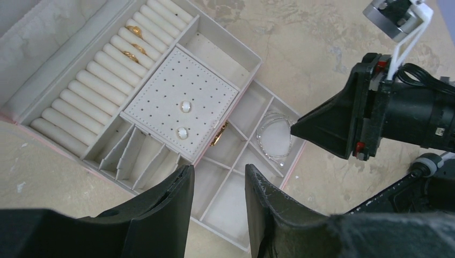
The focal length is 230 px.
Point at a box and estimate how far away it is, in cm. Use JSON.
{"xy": [104, 133], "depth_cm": 24.7}
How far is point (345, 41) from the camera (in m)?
0.456
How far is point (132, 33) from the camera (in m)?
0.276
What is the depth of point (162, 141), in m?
0.261
